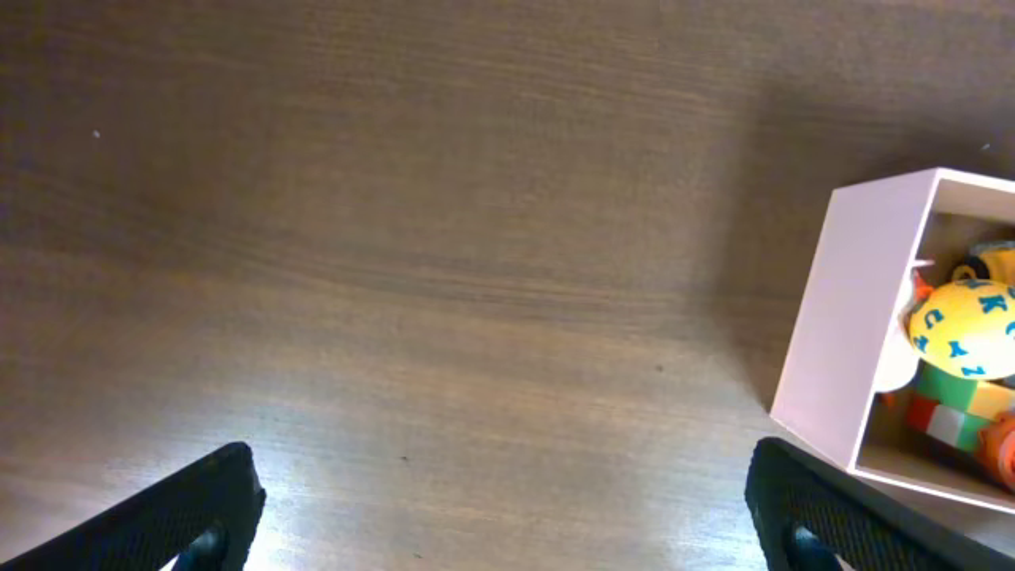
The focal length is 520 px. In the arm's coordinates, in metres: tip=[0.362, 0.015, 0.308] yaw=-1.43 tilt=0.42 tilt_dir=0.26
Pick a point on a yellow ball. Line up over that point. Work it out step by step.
Yellow ball: pixel (963, 319)
Spot straight below the gripper: (530, 313)
Offset right in the picture ≈ 0.271 m
Offset up in the picture ≈ 0.006 m
Picture right, in the arm's axes = (cos(yaw), sin(yaw)) = (cos(-1.43), sin(-1.43)) = (0.140, -0.990)
Picture up, in the arm's axes = (-sin(yaw), cos(yaw)) = (0.990, 0.140)
Move = offset right × picture right + offset up × picture up = 0.271 × (0.140, -0.990) + 0.006 × (0.990, 0.140) = (0.044, -0.267) m
Goal = tip + move = (0.362, 0.015) + (0.044, -0.267) = (0.406, -0.252) m
Length of the move = √(0.044² + (-0.267)²) = 0.271 m
Lined up already (within 0.02 m)? 0.271 ≥ 0.02, so no
